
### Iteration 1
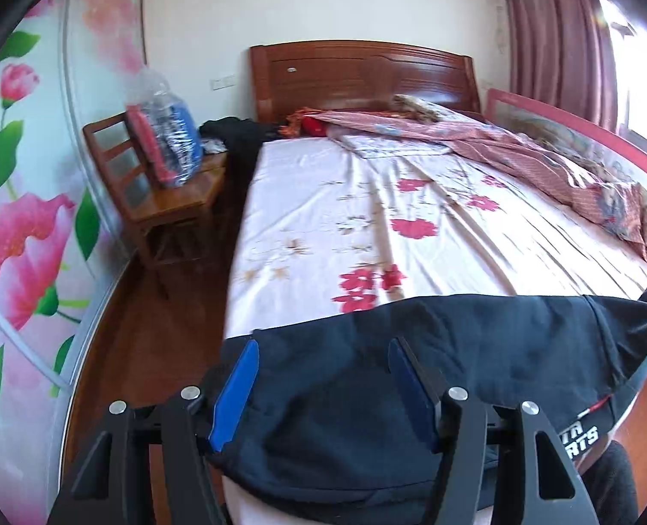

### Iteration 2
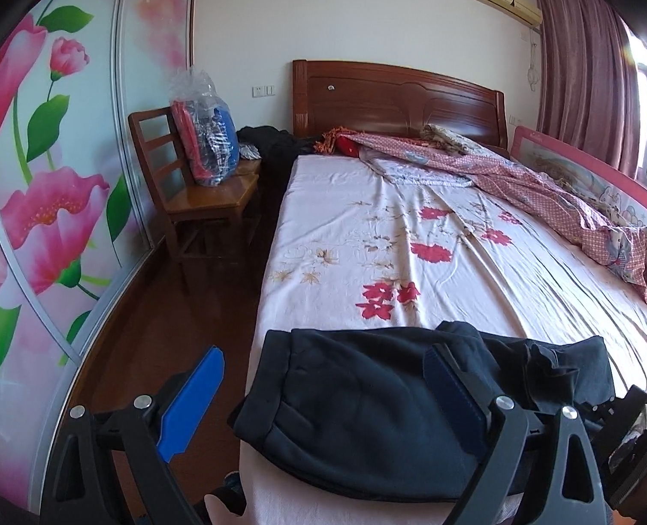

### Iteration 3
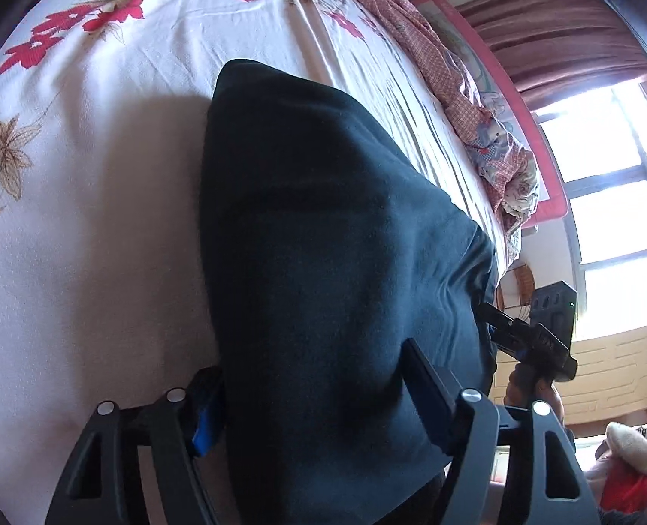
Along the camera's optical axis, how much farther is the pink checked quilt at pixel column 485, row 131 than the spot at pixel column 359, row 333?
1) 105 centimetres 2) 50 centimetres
2
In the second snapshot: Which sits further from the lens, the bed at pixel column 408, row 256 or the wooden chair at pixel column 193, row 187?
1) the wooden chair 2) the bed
1
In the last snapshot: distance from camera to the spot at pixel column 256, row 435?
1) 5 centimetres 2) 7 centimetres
2
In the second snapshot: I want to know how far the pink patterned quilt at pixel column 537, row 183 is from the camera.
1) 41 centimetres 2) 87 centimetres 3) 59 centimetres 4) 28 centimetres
2
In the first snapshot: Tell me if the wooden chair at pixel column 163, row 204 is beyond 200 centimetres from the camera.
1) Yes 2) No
2
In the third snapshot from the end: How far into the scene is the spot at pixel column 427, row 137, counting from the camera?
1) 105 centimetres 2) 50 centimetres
1
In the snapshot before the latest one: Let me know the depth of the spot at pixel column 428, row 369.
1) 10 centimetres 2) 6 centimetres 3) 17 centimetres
1
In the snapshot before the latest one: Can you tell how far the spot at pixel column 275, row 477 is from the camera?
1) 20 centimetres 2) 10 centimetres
1
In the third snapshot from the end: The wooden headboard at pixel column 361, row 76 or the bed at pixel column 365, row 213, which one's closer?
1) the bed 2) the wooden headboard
1
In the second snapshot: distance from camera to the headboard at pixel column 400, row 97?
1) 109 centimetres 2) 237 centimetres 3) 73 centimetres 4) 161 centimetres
4
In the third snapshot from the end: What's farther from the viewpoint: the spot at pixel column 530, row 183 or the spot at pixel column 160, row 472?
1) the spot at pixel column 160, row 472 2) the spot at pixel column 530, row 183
2
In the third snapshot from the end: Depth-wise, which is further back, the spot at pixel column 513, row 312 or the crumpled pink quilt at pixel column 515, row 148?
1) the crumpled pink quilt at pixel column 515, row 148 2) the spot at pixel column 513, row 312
1
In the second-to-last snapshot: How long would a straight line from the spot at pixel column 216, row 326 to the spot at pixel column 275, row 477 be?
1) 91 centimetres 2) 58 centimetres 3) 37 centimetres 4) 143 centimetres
1
